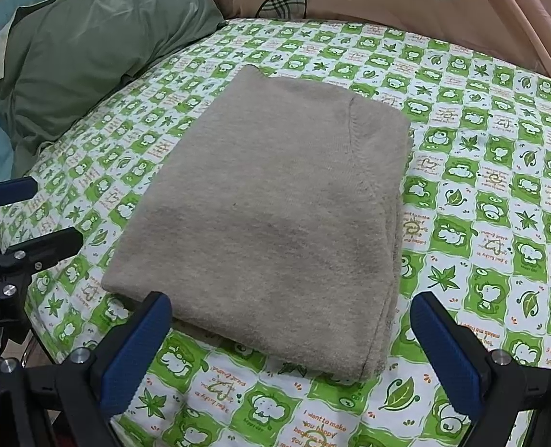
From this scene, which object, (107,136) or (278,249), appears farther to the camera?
(107,136)

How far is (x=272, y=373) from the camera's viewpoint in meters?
0.202

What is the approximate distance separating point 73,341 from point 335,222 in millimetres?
271

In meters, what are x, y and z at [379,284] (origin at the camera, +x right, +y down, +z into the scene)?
(0.068, 0.041, 0.185)

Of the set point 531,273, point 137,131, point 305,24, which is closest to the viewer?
point 531,273

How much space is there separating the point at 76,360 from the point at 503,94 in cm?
52.9

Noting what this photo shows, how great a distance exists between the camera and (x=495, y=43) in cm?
32.7

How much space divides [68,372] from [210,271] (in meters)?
0.152

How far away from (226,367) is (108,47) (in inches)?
23.69

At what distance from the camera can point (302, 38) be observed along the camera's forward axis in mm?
471

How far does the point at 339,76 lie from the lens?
15.58 inches

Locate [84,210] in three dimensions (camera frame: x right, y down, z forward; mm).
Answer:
(-249, -14, 327)

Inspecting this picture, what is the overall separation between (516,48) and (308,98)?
1.301ft

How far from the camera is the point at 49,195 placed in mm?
364

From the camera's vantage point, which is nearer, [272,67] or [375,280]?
[375,280]

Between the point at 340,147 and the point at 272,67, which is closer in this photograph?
the point at 340,147

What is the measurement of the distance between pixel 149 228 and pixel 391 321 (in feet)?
0.666

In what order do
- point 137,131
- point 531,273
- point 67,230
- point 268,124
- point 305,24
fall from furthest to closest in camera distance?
point 305,24 → point 137,131 → point 268,124 → point 531,273 → point 67,230

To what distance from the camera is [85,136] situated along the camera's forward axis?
1.441 feet

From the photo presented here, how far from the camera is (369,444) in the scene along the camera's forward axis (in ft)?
0.461

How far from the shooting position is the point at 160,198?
0.242 metres

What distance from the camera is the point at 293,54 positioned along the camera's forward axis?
445 millimetres

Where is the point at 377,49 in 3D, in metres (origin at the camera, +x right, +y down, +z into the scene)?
(0.171, -0.296, 0.420)
